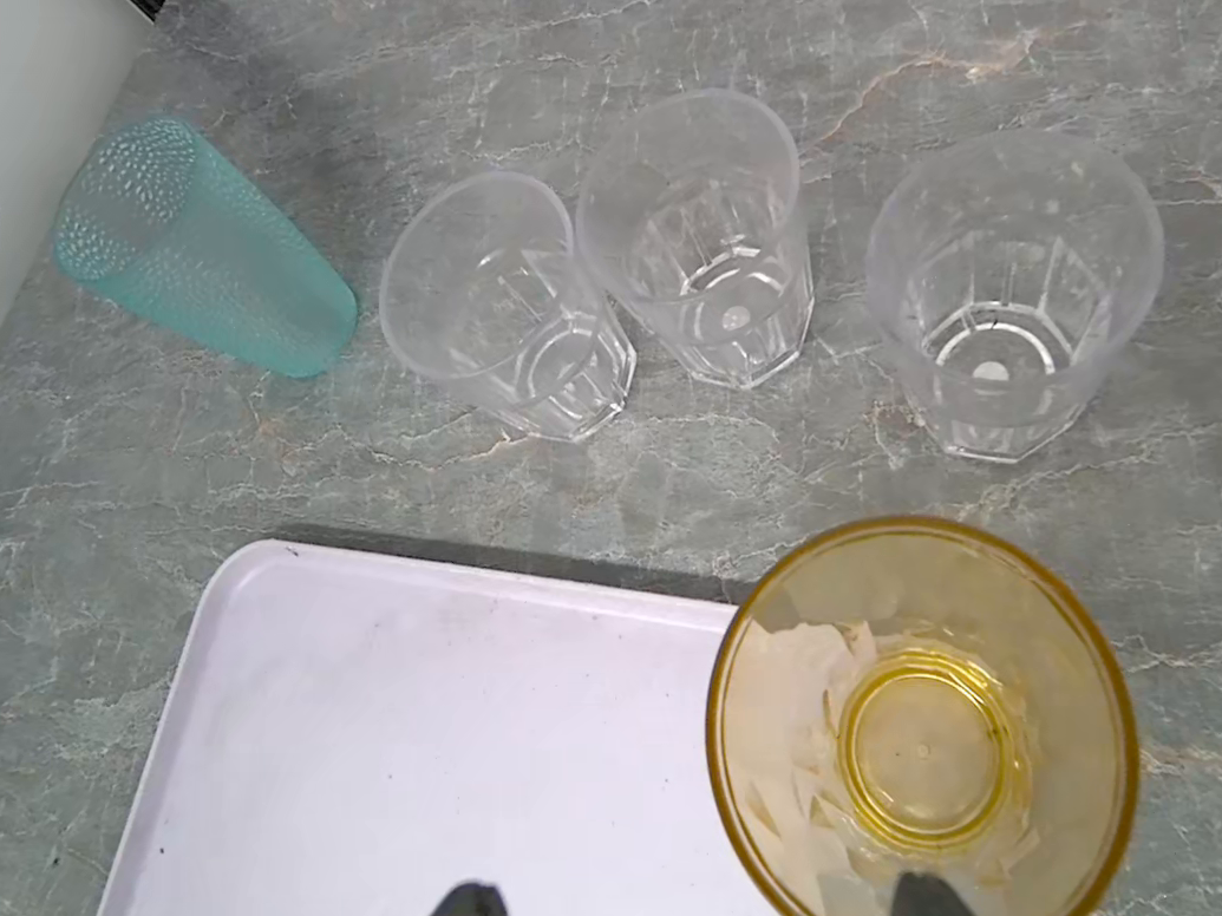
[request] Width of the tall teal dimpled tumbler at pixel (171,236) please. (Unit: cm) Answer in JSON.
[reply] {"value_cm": 7.1}
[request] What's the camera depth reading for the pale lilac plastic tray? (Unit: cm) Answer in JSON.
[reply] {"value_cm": 34.6}
